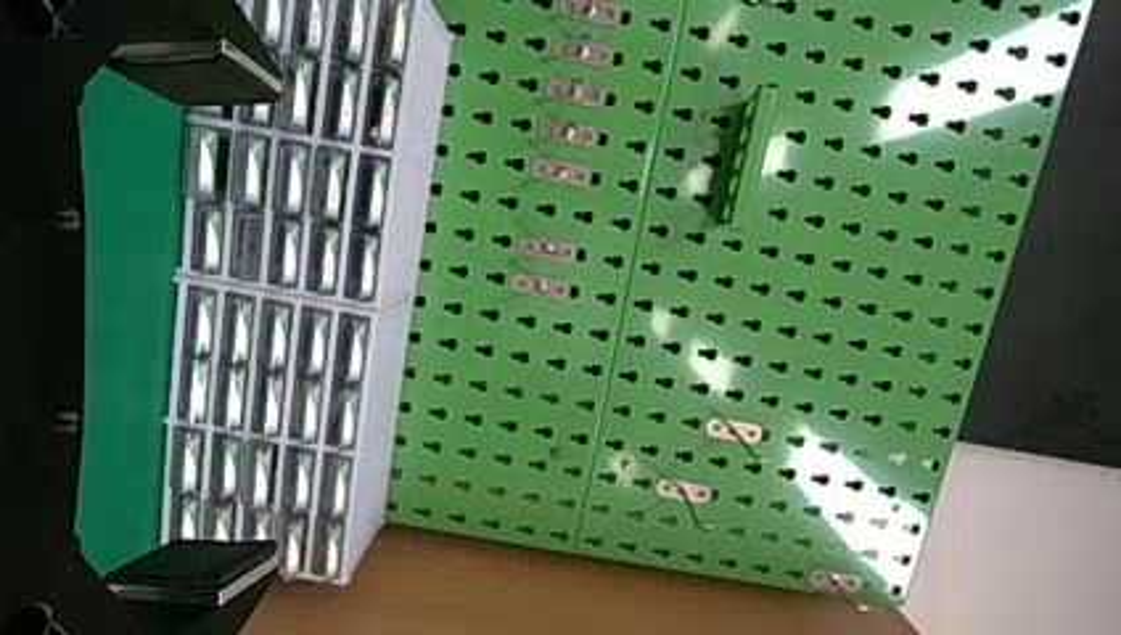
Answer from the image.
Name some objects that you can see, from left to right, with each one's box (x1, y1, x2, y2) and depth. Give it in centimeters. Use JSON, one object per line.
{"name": "green metal pegboard", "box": [391, 0, 1092, 603], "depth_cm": 77.0}
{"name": "metal pegboard hook", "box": [539, 69, 611, 108], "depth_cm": 72.9}
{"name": "green metal holder", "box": [716, 85, 777, 230], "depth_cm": 70.0}

